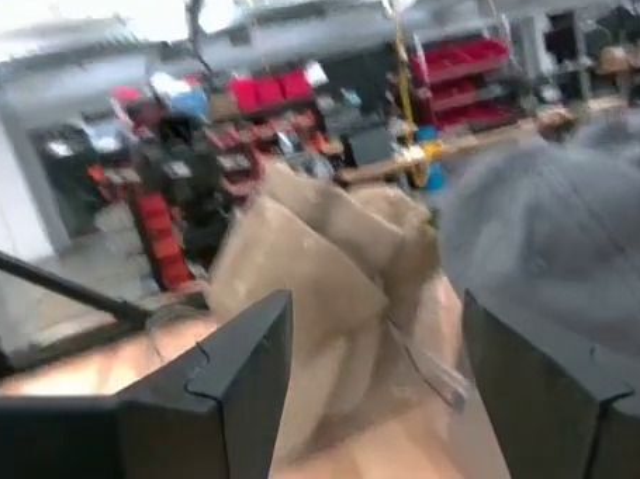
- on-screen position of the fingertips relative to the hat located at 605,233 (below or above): Below.
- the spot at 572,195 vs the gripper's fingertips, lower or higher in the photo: Higher.
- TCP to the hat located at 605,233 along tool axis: 4.8 inches.
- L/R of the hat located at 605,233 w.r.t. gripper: Right.
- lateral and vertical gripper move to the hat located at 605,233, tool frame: 5.2 inches to the right / 1.1 inches down.
